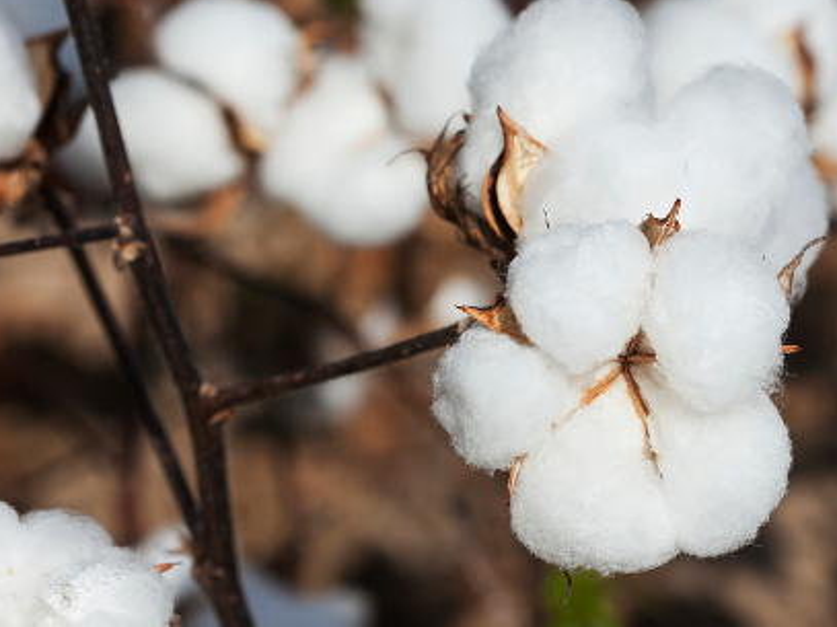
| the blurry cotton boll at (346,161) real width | 5.4 cm |
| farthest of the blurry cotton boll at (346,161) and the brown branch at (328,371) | the blurry cotton boll |
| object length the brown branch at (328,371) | 5.5 cm |
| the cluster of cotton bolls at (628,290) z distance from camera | 22.0 cm |
